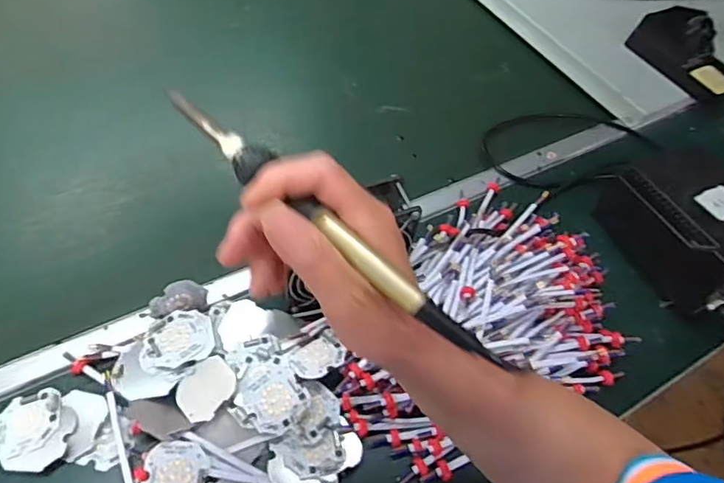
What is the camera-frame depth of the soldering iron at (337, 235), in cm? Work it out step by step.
Opposite edges: (177, 93), (471, 353)
Physical size across the view ≈ 19.4 cm
Size in the image = √((471 - 177)² + (353 - 93)²) = 392 px
Focal length ≈ 530 px
Depth = focal length · physical size / size in the image = 530 · 19.4 / 392 = 26.2 cm
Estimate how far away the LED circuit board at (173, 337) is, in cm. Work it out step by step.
Opposite edges: (142, 342), (215, 342)
Physical size across the view ≈ 6.3 cm
Size in the image = 215 - 142 = 73 px
Depth = focal length · physical size / size in the image = 530 · 6.3 / 73 = 45.7 cm
